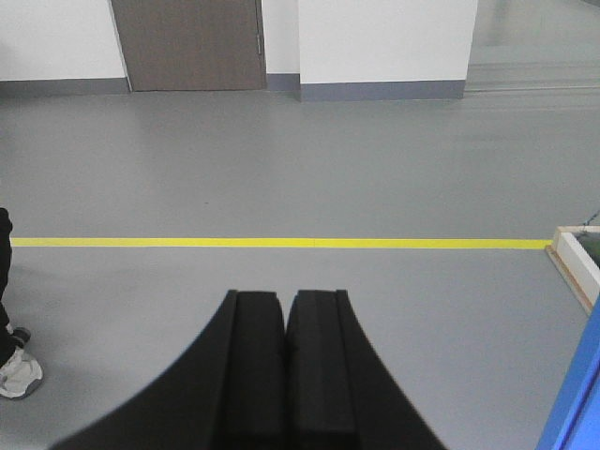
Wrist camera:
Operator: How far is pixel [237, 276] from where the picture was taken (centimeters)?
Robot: 149.3
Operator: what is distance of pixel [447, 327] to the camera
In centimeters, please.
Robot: 126.1
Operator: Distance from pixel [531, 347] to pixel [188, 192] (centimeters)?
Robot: 136.9
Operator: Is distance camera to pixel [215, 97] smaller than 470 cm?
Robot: yes
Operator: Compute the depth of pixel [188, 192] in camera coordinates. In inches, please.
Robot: 77.6
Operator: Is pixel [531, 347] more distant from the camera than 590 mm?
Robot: yes
